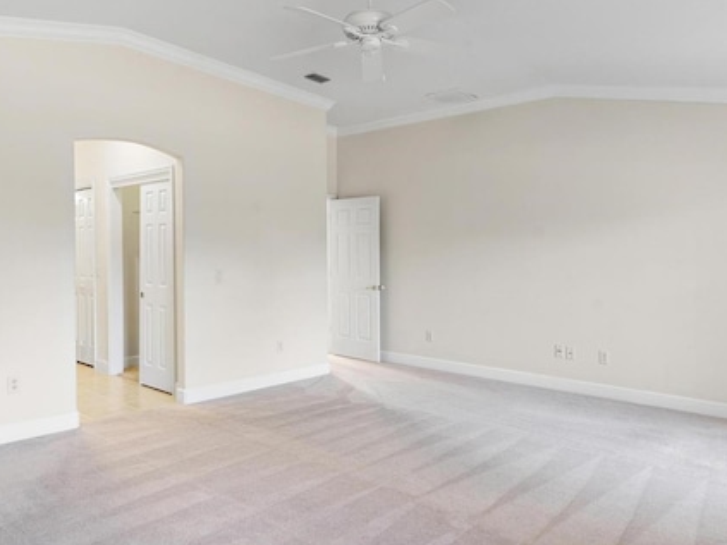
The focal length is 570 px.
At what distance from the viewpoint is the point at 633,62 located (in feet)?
14.6

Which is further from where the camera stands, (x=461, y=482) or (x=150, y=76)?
(x=150, y=76)

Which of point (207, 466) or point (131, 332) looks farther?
point (131, 332)

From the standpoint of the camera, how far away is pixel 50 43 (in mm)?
4239

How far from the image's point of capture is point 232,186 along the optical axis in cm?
548

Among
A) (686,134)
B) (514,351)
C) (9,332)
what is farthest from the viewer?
(514,351)

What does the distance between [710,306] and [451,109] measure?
3303 mm

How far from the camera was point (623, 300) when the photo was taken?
210 inches

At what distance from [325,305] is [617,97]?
363cm

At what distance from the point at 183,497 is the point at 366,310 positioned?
4208 millimetres

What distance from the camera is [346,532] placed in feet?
9.26

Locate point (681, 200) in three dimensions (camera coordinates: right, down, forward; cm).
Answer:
(281, -64, 498)

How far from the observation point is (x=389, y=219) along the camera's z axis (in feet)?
23.3

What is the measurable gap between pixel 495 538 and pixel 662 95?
4.15 metres

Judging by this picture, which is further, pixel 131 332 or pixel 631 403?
pixel 131 332

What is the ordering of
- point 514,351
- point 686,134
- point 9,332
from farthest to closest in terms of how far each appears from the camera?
1. point 514,351
2. point 686,134
3. point 9,332

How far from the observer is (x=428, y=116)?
6617 millimetres

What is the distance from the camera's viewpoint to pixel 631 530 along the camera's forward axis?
286cm

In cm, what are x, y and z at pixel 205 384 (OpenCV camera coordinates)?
(-147, 104, 528)

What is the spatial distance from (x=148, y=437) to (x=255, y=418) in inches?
33.5

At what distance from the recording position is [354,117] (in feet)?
22.9

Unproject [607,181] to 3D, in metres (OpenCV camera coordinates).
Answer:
(2.33, -0.87, 5.37)

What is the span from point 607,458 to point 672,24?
9.45ft
